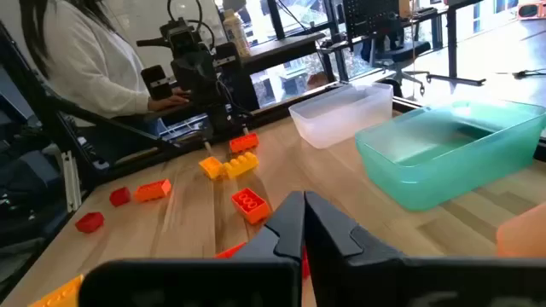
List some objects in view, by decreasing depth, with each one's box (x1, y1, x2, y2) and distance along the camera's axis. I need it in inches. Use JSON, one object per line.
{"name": "black office chair", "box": [369, 25, 431, 95], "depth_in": 124.2}
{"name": "black computer monitor", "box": [343, 0, 399, 43], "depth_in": 90.5}
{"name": "orange toy brick", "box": [229, 133, 259, 153], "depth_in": 24.9}
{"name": "red toy brick", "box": [109, 187, 131, 207], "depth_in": 22.2}
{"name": "yellow toy brick", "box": [199, 157, 224, 180], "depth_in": 21.2}
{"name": "orange toy brick", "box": [134, 179, 171, 202], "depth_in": 21.2}
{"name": "yellow toy brick", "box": [224, 152, 258, 179], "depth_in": 21.1}
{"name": "clear plastic bin", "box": [289, 84, 392, 148], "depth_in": 19.7}
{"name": "red toy brick", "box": [75, 212, 104, 234], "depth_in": 19.4}
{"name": "clear plastic bin", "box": [356, 101, 546, 210], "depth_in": 16.1}
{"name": "orange toy brick", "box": [232, 188, 271, 224], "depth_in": 15.1}
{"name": "orange plastic container", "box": [497, 203, 546, 258], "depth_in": 7.3}

